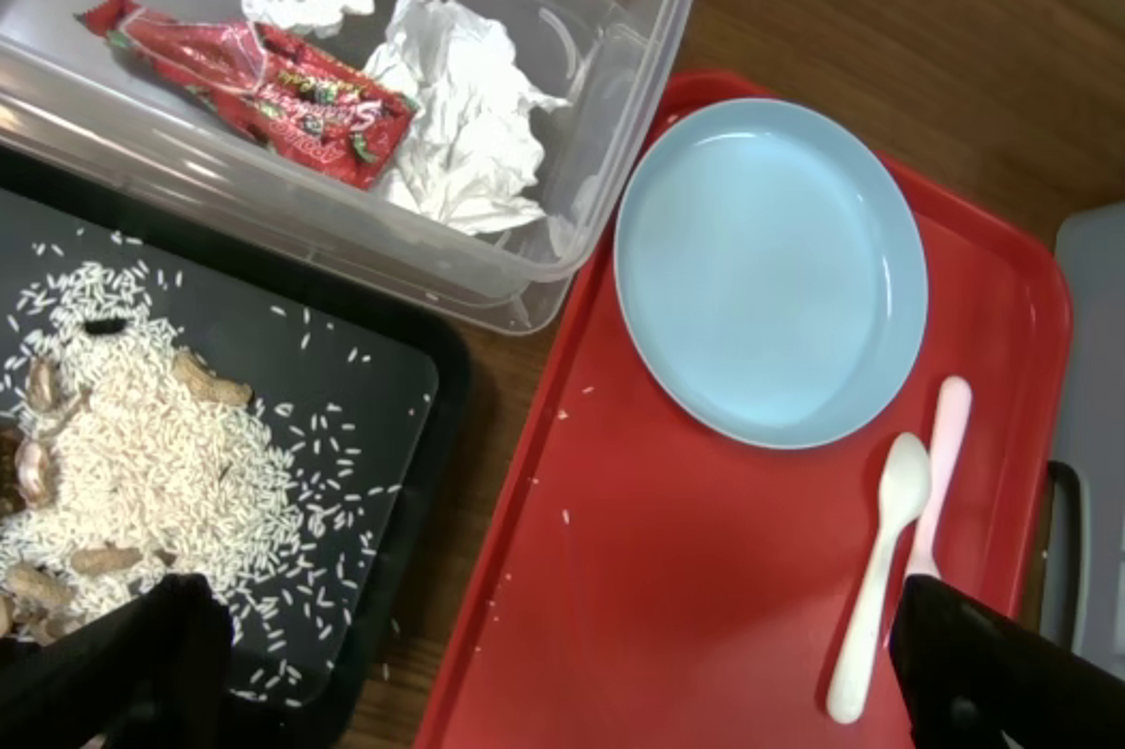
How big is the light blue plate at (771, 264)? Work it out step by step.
Real size ≈ 18.7 cm
Opposite edges: (705, 109), (836, 437)
Size in pixels = √((836 − 705)² + (437 − 109)²) = 353 px
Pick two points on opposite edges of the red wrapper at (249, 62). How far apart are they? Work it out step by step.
Real size ≈ 4.5 cm
Opposite edges: (220, 114), (270, 26)
Size in pixels = √((270 − 220)² + (114 − 26)²) = 101 px
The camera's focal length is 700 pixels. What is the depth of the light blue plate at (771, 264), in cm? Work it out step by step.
Distance = focal length × real size / size in pixels = 700 × 18.7 / 353 = 37.1 cm
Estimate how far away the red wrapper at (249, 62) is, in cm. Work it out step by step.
Distance = focal length × real size / size in pixels = 700 × 4.5 / 101 = 31.2 cm
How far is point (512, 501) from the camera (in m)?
0.317
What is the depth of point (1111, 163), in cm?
47.0
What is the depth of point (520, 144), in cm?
32.8
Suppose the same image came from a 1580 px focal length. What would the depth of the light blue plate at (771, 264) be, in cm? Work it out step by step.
Distance = focal length × real size / size in pixels = 1580 × 18.7 / 353 = 83.7 cm
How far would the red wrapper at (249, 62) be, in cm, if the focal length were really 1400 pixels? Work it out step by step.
Distance = focal length × real size / size in pixels = 1400 × 4.5 / 101 = 62.4 cm
